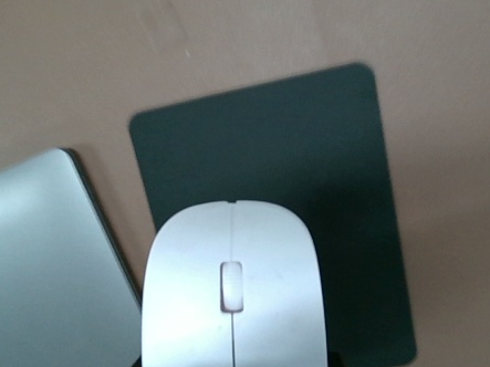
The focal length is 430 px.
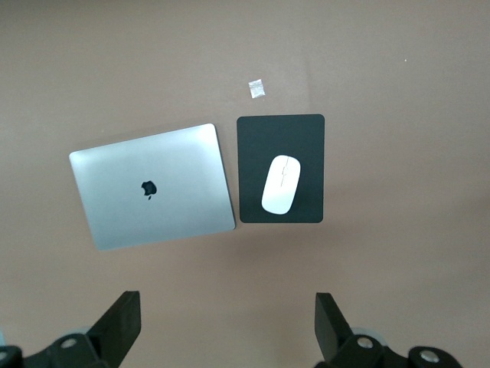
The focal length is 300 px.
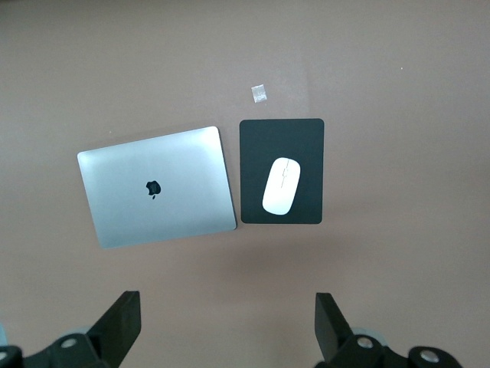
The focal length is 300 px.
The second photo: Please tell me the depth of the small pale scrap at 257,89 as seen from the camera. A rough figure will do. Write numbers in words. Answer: five hundred forty-four millimetres
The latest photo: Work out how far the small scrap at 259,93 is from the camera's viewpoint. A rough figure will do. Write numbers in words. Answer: five hundred sixty-seven millimetres
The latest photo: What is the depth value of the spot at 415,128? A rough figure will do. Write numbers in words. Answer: five hundred fifty millimetres
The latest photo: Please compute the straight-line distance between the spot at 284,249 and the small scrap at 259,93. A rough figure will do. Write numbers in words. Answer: three hundred thirteen millimetres
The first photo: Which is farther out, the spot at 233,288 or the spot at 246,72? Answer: the spot at 246,72
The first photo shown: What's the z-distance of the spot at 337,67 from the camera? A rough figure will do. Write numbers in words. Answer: two hundred sixty-two millimetres
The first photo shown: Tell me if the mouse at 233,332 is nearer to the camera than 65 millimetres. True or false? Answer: false
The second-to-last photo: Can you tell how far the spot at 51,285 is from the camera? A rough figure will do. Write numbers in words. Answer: six hundred sixty-three millimetres
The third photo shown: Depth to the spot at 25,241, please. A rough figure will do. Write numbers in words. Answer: six hundred sixty-five millimetres
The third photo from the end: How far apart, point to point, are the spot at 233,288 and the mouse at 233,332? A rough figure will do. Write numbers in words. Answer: fifteen millimetres
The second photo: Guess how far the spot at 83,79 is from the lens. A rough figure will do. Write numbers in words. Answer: five hundred sixty-nine millimetres
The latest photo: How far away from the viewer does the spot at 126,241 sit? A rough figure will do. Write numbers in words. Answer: six hundred thirty-one millimetres
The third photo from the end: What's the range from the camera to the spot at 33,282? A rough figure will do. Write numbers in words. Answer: three hundred twelve millimetres
